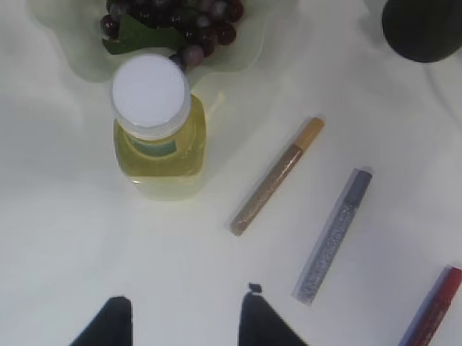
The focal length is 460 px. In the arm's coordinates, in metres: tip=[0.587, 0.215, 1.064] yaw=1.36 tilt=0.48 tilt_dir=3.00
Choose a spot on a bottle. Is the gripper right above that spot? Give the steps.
Bottle: pixel (159, 115)
Spot straight below the gripper: (191, 278)
Offset right in the image ≈ -0.016 m
Offset up in the image ≈ 0.089 m
Image right, in the arm's axes = (cos(yaw), sin(yaw)) = (cos(1.36), sin(1.36)) = (0.209, 0.978)
Image up, in the arm's axes = (-sin(yaw), cos(yaw)) = (-0.978, 0.209)
Move = offset right × image right + offset up × image up = -0.016 × (0.209, 0.978) + 0.089 × (-0.978, 0.209) = (-0.090, 0.003) m
New position = tip + move = (0.587, 0.215) + (-0.090, 0.003) = (0.497, 0.218) m
Length of the move = √((-0.090)² + 0.003²) = 0.090 m
Lined up (within 0.02 m)? 0.090 ≥ 0.02, so no
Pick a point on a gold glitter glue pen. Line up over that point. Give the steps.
Gold glitter glue pen: pixel (291, 157)
Spot straight below the gripper: (191, 278)
Offset right in the image ≈ 0.090 m
Offset up in the image ≈ 0.111 m
Image right, in the arm's axes = (cos(yaw), sin(yaw)) = (cos(1.36), sin(1.36)) = (0.209, 0.978)
Image up, in the arm's axes = (-sin(yaw), cos(yaw)) = (-0.978, 0.209)
Move = offset right × image right + offset up × image up = 0.090 × (0.209, 0.978) + 0.111 × (-0.978, 0.209) = (-0.090, 0.111) m
New position = tip + move = (0.587, 0.215) + (-0.090, 0.111) = (0.497, 0.326) m
Length of the move = √((-0.090)² + 0.111²) = 0.143 m
Lined up to begin with (within 0.02 m)? 0.143 ≥ 0.02, so no
